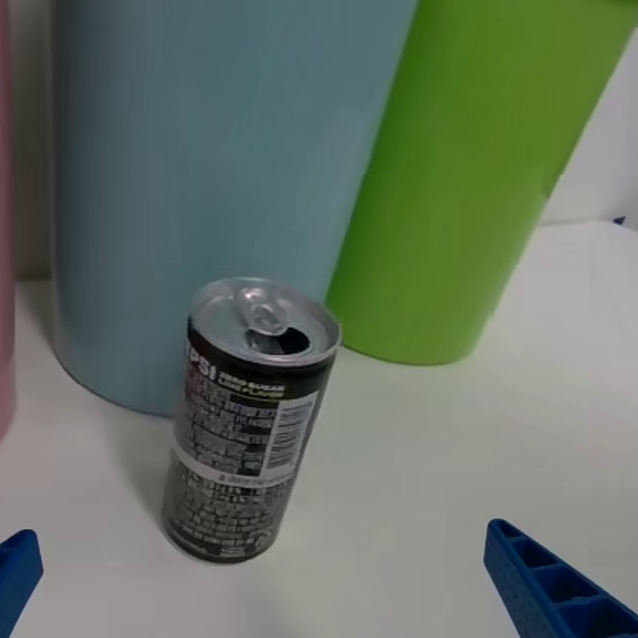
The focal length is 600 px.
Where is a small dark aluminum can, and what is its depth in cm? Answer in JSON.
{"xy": [248, 421], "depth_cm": 19.7}
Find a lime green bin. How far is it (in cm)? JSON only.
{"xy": [485, 156], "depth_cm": 31.4}
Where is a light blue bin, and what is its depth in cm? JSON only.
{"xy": [224, 139], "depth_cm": 22.8}
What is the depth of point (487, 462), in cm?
32.7
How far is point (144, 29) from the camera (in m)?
0.21
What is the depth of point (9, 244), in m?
0.24
